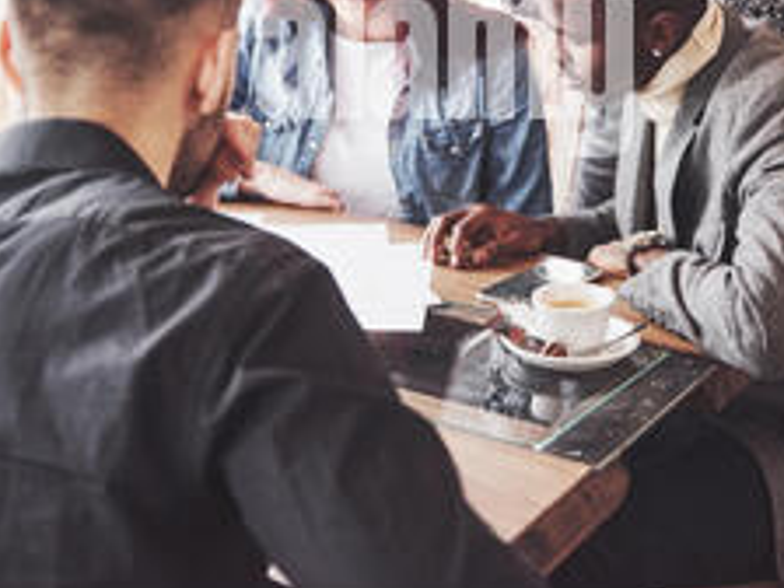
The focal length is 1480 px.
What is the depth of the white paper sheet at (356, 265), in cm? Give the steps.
Edge pixels: (230, 212), (421, 330)
Physical span ≈ 25.4 cm
Span in pixels = √((421 − 230)² + (330 − 212)²) = 225 px
Depth = focal length × physical span / span in pixels = 1480 × 25.4 / 225 = 167.1 cm
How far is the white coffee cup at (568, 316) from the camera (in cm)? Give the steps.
Edge pixels: (532, 312), (612, 312)
Physical span ≈ 7.8 cm
Span in pixels = 612 − 532 = 80 px
Depth = focal length × physical span / span in pixels = 1480 × 7.8 / 80 = 144.3 cm
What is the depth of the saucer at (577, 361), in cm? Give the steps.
Edge pixels: (495, 339), (641, 331)
Physical span ≈ 13.9 cm
Span in pixels = √((641 − 495)² + (339 − 331)²) = 146 px
Depth = focal length × physical span / span in pixels = 1480 × 13.9 / 146 = 140.9 cm
